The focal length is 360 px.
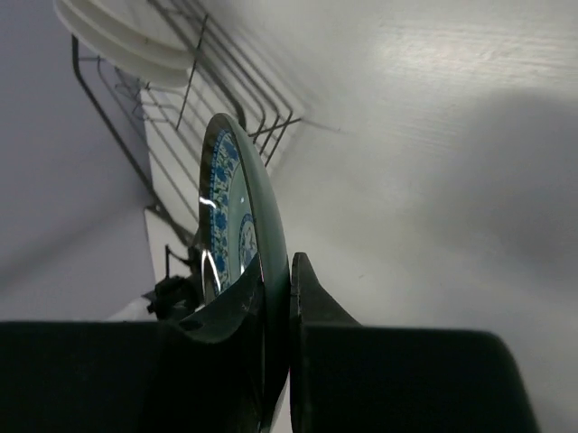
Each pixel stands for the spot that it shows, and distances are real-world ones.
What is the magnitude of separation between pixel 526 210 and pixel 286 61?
29.5 cm

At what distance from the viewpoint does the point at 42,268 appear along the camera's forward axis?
0.73m

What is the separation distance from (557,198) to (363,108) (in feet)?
0.62

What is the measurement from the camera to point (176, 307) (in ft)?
1.91

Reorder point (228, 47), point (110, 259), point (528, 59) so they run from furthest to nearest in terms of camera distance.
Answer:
point (110, 259), point (228, 47), point (528, 59)

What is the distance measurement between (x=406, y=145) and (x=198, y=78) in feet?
1.16

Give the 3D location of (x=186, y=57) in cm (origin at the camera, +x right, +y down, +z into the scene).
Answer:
(-14.8, -21.0, 47.0)

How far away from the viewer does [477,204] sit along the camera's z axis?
0.31 meters

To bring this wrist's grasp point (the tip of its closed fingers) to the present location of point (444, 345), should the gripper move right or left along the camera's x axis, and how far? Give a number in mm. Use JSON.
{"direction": "right", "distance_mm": 20}

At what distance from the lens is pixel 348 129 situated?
1.261ft

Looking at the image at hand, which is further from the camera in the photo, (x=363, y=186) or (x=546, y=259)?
(x=363, y=186)

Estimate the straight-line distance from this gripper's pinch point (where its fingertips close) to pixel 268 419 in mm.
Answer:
64

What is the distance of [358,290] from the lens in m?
0.45

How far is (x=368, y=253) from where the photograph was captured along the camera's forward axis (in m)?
0.42

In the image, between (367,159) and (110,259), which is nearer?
(367,159)

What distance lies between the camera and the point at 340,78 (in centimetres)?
37.1

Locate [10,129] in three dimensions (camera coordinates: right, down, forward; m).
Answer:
(-0.504, -0.149, 0.616)

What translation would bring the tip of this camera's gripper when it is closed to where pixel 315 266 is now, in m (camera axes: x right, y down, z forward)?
(0.031, 0.054, 0.341)

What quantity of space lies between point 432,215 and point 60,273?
779mm

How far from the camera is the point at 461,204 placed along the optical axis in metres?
0.32

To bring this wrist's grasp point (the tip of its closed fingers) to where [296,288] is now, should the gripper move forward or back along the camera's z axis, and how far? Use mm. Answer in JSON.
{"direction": "back", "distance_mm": 48}

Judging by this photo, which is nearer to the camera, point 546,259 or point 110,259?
point 546,259

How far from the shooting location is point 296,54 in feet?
1.32

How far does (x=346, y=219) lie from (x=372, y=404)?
0.40 metres

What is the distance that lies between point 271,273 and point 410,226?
28.4 centimetres

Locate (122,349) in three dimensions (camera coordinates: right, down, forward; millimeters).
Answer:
(-16, 13, 33)

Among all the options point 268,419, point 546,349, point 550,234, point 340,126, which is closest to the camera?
point 268,419
